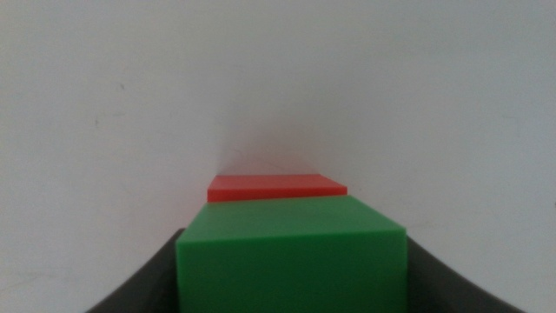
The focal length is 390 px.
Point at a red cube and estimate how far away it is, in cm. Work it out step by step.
Position in the image: (276, 186)
Opposite edges: (208, 189), (335, 182)
Size in the image = √((335 − 208)² + (189 − 182)²) = 127 px
Physical size ≈ 5.6 cm
Depth = focal length × physical size / size in the image = 390 × 5.6 / 127 = 17.2 cm
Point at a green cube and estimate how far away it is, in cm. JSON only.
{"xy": [291, 253], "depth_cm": 9.0}
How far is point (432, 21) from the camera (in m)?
0.19
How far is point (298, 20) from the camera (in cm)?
18.5
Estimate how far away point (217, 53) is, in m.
0.18
